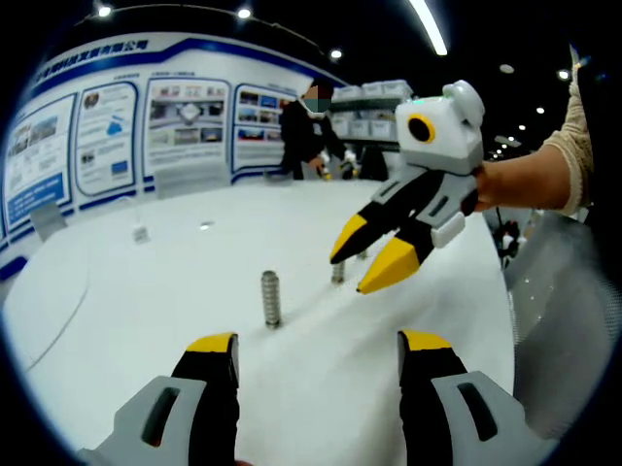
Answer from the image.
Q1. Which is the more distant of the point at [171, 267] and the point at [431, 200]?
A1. Between the point at [171, 267] and the point at [431, 200], the more distant from the lens is the point at [171, 267].

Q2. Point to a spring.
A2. [271, 297]

